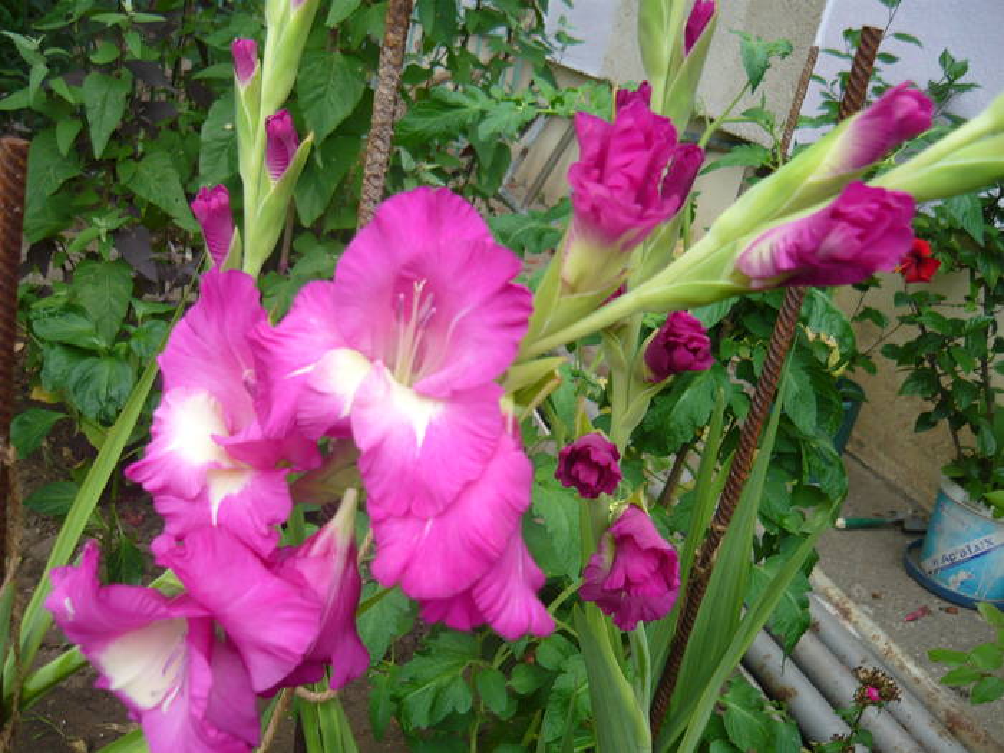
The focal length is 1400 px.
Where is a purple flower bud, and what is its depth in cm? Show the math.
Position in the image: (834, 241)
Edge pixels: (740, 271), (912, 214)
Size in the image = sqrt((912 - 740)^2 + (271 - 214)^2) = 181 px
Actual size: about 6.0 cm
Distance = focal length * actual size / size in the image = 1400 * 6.0 / 181 = 46.4 cm
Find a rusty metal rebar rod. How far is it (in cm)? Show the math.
Position in the image: (759, 405)
Edge pixels: (656, 737), (868, 26)
Size in the image = sqrt((868 - 656)^2 + (737 - 26)^2) = 742 px
Actual size: about 48.7 cm
Distance = focal length * actual size / size in the image = 1400 * 48.7 / 742 = 91.9 cm
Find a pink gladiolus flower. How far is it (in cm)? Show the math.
Position in the image: (416, 386)
Edge pixels: (390, 201), (442, 597)
Size in the image = sqrt((442 - 390)^2 + (597 - 201)^2) = 399 px
Actual size: about 13.8 cm
Distance = focal length * actual size / size in the image = 1400 * 13.8 / 399 = 48.4 cm
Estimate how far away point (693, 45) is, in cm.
63.5
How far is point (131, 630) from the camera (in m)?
0.485
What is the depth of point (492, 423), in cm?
48.0
